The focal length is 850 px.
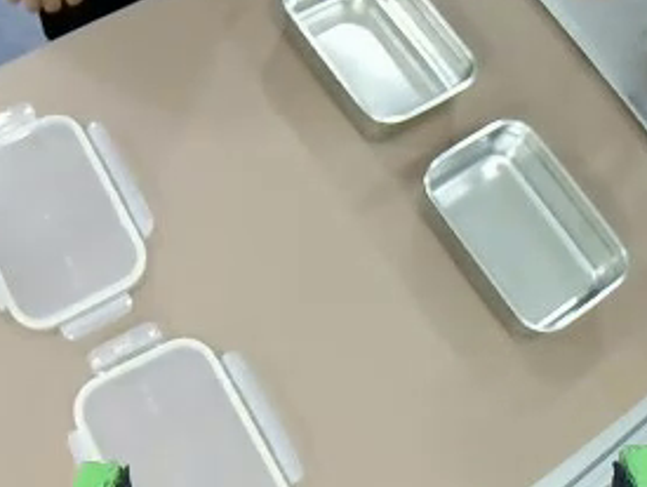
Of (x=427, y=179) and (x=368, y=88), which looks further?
(x=368, y=88)

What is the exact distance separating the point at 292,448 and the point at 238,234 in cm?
19.5

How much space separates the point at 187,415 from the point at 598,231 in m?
0.399

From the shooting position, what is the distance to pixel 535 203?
79.7 centimetres

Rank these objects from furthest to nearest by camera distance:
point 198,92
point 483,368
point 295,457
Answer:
1. point 198,92
2. point 483,368
3. point 295,457

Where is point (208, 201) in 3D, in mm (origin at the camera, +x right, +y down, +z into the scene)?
(-104, -38, 765)

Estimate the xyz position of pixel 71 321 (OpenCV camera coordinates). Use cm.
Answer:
(-21.5, 6.6, 70.7)

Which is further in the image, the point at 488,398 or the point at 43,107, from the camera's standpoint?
the point at 43,107

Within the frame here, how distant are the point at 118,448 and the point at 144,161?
261 millimetres

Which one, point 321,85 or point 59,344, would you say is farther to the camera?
point 321,85

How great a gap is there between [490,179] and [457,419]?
0.762ft

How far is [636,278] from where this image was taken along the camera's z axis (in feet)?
2.591

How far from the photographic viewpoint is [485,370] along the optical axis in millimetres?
739

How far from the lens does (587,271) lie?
77.1cm

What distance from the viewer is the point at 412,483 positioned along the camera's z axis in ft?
2.285

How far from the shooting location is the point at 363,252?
765 millimetres

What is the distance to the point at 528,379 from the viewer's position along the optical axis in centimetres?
74.1

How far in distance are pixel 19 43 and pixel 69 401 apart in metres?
1.337

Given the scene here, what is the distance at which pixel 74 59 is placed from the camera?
80.0 centimetres

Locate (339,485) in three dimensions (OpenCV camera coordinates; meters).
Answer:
(0.012, 0.201, 0.689)

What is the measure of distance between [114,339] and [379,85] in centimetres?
35.3

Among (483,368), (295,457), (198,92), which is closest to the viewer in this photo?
(295,457)

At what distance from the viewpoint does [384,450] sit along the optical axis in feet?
2.311
